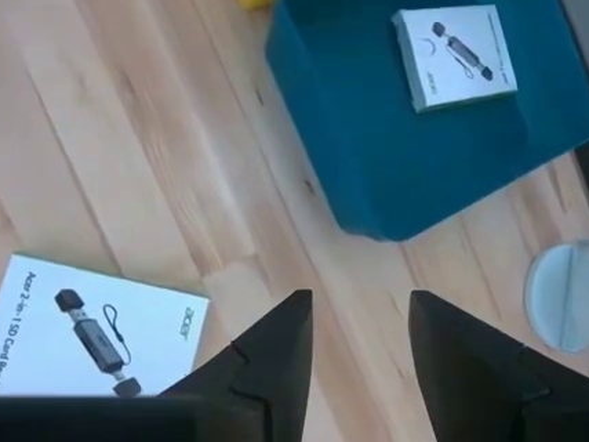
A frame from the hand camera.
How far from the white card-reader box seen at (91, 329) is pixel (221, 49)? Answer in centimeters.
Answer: Around 21.3 centimeters.
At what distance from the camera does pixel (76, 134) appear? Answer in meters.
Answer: Around 0.296 meters.
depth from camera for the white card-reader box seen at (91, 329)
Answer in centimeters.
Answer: Around 27.1 centimeters.
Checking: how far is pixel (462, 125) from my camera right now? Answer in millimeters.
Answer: Around 409 millimeters.
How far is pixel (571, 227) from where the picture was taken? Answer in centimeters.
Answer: Around 44.5 centimeters.
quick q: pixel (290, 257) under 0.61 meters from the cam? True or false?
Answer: True.
